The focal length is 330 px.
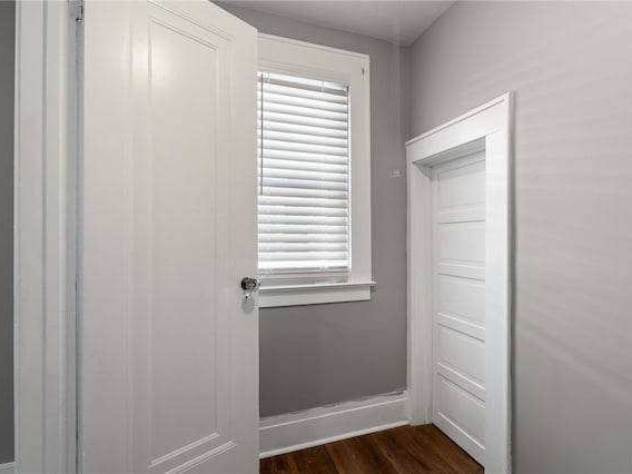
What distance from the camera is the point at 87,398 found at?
35.0 inches

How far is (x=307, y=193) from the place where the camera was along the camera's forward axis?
6.28ft

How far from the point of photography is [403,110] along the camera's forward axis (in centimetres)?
210

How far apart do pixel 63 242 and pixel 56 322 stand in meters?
0.20

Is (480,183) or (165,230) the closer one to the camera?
(165,230)

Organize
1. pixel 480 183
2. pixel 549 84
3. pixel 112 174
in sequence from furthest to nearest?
pixel 480 183 > pixel 549 84 > pixel 112 174

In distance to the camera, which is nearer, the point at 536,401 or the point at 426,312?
the point at 536,401

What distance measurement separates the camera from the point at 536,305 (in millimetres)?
1268

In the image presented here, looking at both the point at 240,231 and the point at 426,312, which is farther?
the point at 426,312

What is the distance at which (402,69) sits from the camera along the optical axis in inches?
82.6

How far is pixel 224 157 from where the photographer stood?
1.22 meters

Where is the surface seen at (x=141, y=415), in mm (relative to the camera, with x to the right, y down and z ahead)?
(-526, 541, 1020)

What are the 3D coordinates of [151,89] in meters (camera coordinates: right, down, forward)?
(-0.51, -0.46, 1.04)

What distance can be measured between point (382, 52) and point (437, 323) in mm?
1709

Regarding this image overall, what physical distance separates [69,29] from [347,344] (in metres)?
1.80

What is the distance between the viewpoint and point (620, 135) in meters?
1.00

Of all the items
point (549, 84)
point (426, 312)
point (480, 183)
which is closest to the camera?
point (549, 84)

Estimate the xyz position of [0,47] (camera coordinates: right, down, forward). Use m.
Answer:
(-0.76, -0.46, 0.83)

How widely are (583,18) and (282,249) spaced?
1.56 metres

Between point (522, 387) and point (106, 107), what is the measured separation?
1766 millimetres

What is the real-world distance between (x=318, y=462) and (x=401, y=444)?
0.47 meters

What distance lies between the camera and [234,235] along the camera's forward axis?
4.08 ft

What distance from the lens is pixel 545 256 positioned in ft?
4.05
